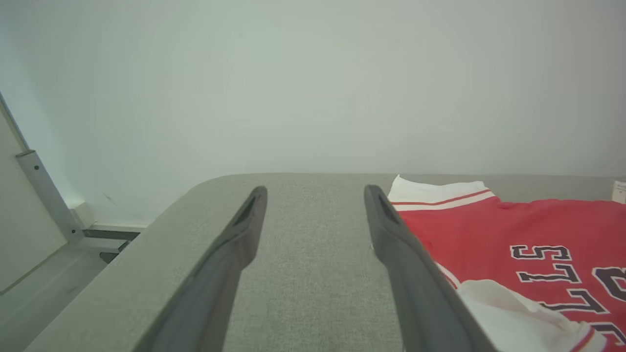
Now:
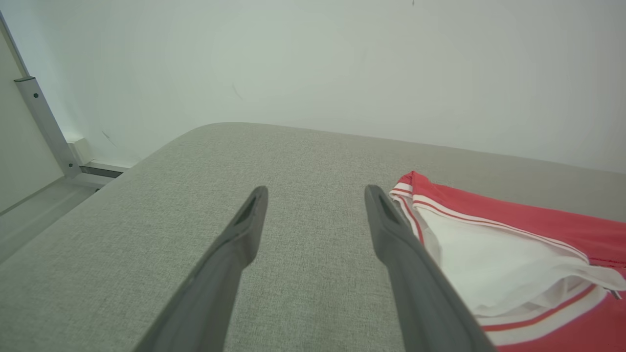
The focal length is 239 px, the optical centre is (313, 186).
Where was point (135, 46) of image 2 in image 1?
[130, 111]
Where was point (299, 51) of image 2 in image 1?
[288, 99]
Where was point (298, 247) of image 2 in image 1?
[314, 321]
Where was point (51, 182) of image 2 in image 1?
[54, 251]
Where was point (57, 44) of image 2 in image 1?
[54, 116]
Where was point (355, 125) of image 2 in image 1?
[352, 161]
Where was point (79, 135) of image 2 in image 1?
[80, 199]
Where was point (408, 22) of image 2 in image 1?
[390, 61]
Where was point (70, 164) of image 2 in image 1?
[73, 230]
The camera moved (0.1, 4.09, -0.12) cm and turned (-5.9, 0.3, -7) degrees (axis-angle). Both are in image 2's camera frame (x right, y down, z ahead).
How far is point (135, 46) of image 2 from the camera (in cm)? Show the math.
Match in image 1: (130, 111)
Lens distortion: too large to triangulate
Estimated depth ≈ 58.9 cm
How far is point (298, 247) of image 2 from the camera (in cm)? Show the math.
Match in image 1: (314, 321)
Lens distortion: small
Without the rotation = (314, 321) rotated by (5.9, -0.3, 7) degrees = (299, 289)
Shift in y = 289 − 247 = 42 px
Pixels from centre = 289 − 186 = 103 px
Depth = (focal length × move down − pixels from centre × move ahead) / shift = (239 × 4.09 − 103 × (-0.12)) / 42 = (977.51 − (-12.36)) / 42 = 989.87 / 42 = 23.6 cm
